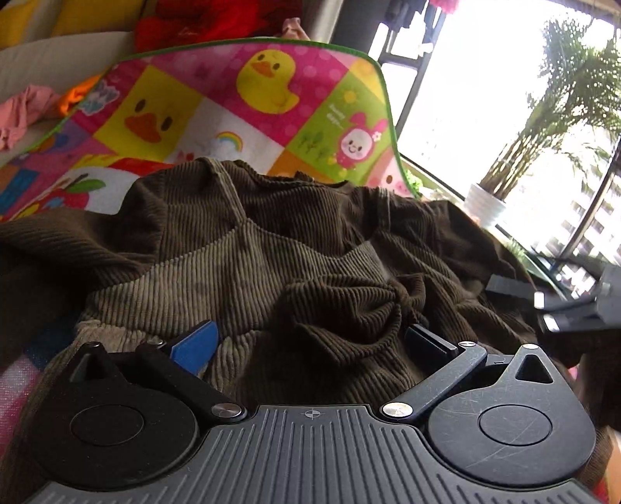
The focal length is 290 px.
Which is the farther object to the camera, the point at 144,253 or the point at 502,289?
the point at 502,289

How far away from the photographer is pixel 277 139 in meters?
0.49

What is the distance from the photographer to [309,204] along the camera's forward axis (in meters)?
0.24

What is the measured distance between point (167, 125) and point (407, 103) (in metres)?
2.62

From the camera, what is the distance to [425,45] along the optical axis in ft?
6.67

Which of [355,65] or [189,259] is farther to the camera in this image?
[355,65]

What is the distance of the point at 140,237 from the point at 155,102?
1.526 ft

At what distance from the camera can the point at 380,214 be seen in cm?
28.2

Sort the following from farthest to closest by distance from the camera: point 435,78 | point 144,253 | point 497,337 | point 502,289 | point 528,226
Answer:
1. point 435,78
2. point 528,226
3. point 502,289
4. point 497,337
5. point 144,253

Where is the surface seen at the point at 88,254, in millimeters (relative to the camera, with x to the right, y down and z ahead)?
(-118, -1, 121)

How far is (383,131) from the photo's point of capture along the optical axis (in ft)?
1.83

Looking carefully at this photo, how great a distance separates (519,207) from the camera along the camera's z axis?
1661 mm

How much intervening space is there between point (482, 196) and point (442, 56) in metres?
1.56

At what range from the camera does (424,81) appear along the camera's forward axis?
2241 mm

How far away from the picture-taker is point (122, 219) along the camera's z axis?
6.58 inches

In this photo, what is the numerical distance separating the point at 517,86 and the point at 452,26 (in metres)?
0.91

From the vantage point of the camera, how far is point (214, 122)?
454mm

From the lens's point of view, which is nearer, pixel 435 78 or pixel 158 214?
pixel 158 214

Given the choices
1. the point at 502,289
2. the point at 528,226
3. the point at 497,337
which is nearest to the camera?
the point at 497,337

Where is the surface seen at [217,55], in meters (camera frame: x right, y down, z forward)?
(-0.172, -0.371, 0.421)

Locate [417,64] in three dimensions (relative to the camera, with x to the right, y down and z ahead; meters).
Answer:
(1.023, -1.859, 2.220)

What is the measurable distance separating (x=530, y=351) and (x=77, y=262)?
20.9cm

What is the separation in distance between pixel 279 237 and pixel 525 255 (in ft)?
6.42
